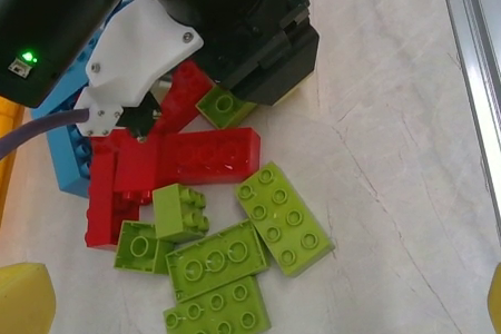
**Question:** If the lime green lego at 297,242's image x-coordinate (increasing rightward) were mistakenly reported using the red lego at 220,156's, would the value be too small or too large?
Options: too large | too small
**Answer:** too small

**Question:** Suppose the photo is turned upside down. Does the red lego at 220,156 end up nearer the top than the lime green lego at 297,242?
Options: no | yes
**Answer:** no

**Question:** In standard image coordinates, where y grows downward, which of the red lego at 220,156 or the lime green lego at 297,242 has the larger y value?
Options: the red lego | the lime green lego
**Answer:** the lime green lego

**Question:** If the lime green lego at 297,242 drifted to the right in the image, would it gain clearance from the red lego at 220,156?
Options: yes | no
**Answer:** yes

